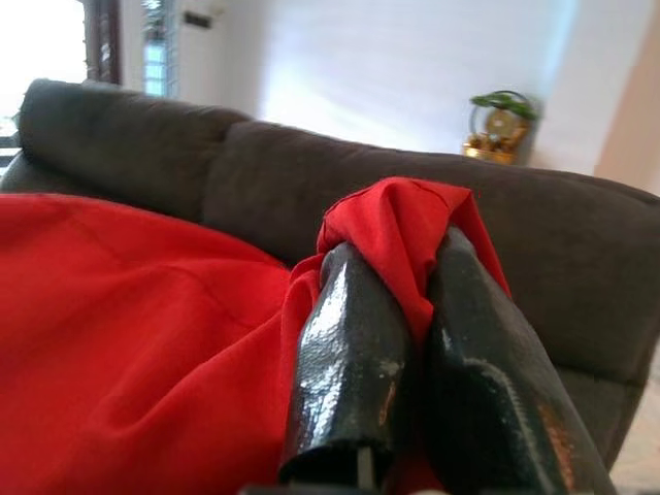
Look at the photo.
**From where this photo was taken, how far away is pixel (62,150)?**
About 89.4 cm

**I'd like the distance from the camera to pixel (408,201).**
About 7.5 cm

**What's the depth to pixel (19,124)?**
About 97.1 cm

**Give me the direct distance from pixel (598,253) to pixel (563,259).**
About 3.4 cm

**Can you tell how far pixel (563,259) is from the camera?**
About 44.8 cm

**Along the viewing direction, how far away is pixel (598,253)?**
About 43.7 cm

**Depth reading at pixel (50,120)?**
About 90.7 cm

